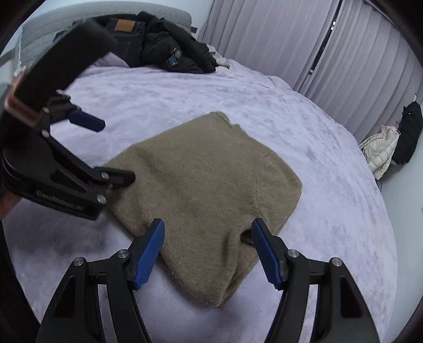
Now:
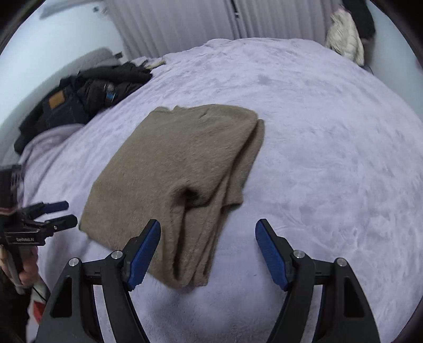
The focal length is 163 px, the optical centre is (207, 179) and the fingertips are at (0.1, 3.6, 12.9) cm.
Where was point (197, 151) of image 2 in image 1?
[263, 195]
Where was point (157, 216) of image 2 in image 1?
[211, 234]
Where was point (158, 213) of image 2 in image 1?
[213, 232]
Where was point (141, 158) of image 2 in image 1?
[205, 161]
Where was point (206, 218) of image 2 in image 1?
[253, 257]
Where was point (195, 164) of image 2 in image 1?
[262, 209]
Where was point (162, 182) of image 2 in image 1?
[223, 202]
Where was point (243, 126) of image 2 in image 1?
[295, 194]
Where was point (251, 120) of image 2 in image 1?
[298, 190]
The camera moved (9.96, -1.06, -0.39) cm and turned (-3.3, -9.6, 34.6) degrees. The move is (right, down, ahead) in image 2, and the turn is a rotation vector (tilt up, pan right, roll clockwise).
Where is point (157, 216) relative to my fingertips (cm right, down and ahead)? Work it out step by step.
In image 1: (211, 234)
Lens distortion: small
Without the rotation = (211, 234) rotated by (3.3, 9.6, -34.6) degrees = (265, 206)
Parallax in x = 265 − 157 = 108 px
Pixels from centre = 265 − 207 = 58 px
Depth = (focal length × move right − pixels from centre × move ahead) ÷ parallax = (163 × 9.96 − 58 × (-0.39)) ÷ 108 = (1623.48 − (-22.62)) ÷ 108 = 1646.1 ÷ 108 = 15.2 cm
Right of the camera ≈ -4.9 cm
Down from the camera ≈ 3.6 cm
From the fingertips = (right, down, depth) − fingertips = (-4.9, 3.6, 15.2) − (0.1, 3.6, 12.9) = (-5.0, 0.0, 2.3) cm
If I closed now, would that point be between the fingertips? no
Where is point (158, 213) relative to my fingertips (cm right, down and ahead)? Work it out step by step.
In image 1: (213, 232)
Lens distortion: small
Without the rotation = (213, 232) rotated by (3.3, 9.6, -34.6) degrees = (266, 203)
Parallax in x = 266 − 158 = 108 px
Pixels from centre = 266 − 207 = 59 px
Depth = (focal length × move right − pixels from centre × move ahead) ÷ parallax = (163 × 9.96 − 59 × (-0.39)) ÷ 108 = (1623.48 − (-23.01)) ÷ 108 = 1646.49 ÷ 108 = 15.2 cm
Right of the camera ≈ -4.8 cm
Down from the camera ≈ 3.3 cm
From the fingertips = (right, down, depth) − fingertips = (-4.8, 3.3, 15.2) − (0.1, 3.6, 12.9) = (-4.9, -0.3, 2.3) cm
If I closed now, would that point be between the fingertips? no
